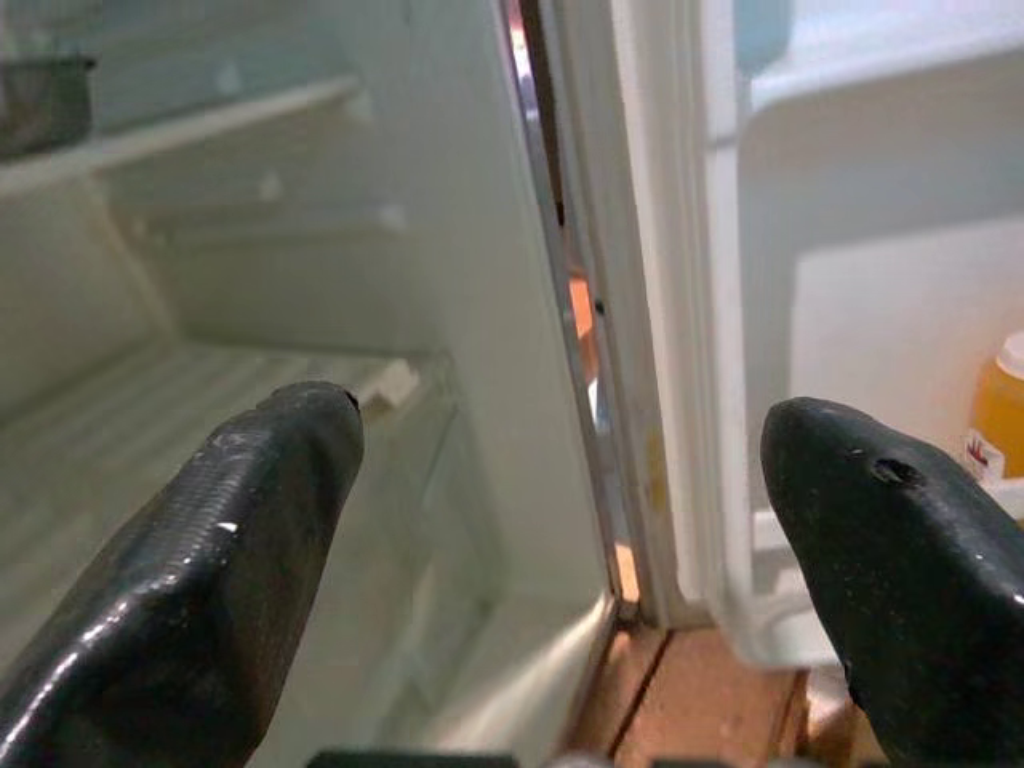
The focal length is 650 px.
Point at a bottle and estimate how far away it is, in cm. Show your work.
Position in the image: (994, 452)
Edges: (994, 359), (994, 479)
Apparent size = 479 - 359 = 120 px
Real size ≈ 6.4 cm
Distance from the camera = focal length · real size / apparent size = 650 · 6.4 / 120 = 34.7 cm
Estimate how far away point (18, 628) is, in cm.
25.8
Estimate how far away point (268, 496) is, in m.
0.068
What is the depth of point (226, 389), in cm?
40.2
